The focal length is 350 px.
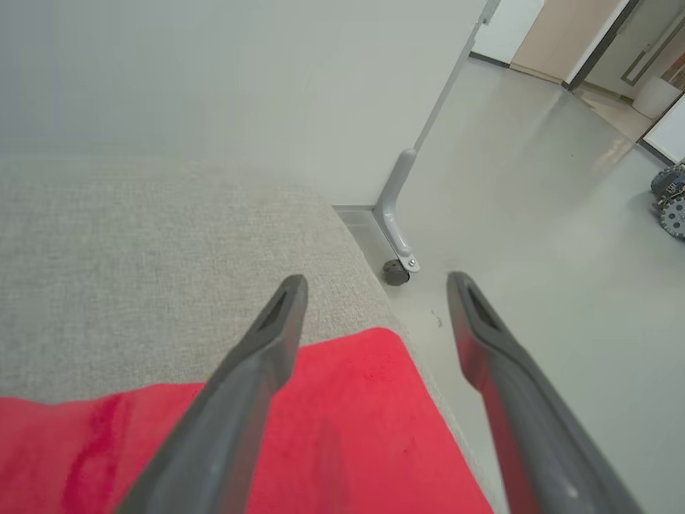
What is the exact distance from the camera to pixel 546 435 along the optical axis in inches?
2.29

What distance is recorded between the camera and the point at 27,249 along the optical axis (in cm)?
20.4

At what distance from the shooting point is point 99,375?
6.84 inches

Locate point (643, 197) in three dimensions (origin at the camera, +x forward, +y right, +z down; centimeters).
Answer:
(194.3, 177.9, -35.2)

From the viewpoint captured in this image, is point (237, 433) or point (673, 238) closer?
point (237, 433)

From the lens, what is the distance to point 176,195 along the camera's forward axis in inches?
10.93

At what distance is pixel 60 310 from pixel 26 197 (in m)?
0.095

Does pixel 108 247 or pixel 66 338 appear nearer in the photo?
pixel 66 338

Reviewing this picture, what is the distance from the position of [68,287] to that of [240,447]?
186 millimetres

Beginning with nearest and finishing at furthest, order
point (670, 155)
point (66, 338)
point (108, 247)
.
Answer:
point (66, 338) < point (108, 247) < point (670, 155)

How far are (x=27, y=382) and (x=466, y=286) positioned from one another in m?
0.194

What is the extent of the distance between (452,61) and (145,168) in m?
0.569

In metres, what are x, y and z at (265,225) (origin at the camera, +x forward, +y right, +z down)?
(0.291, -0.062, -0.025)

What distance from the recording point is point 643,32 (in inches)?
115.23

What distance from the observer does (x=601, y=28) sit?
293.8 centimetres

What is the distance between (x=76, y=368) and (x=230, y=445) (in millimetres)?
154

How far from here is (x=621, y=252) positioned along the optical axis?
1.392 m

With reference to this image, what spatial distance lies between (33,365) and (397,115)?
648 mm

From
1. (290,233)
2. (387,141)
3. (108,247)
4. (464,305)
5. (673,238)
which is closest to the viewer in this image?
(464,305)

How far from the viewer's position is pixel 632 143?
2.670 m

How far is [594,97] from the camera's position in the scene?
3287mm

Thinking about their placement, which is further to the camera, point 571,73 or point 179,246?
point 571,73

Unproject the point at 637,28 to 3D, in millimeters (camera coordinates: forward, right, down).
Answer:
(2908, 2661, -2066)
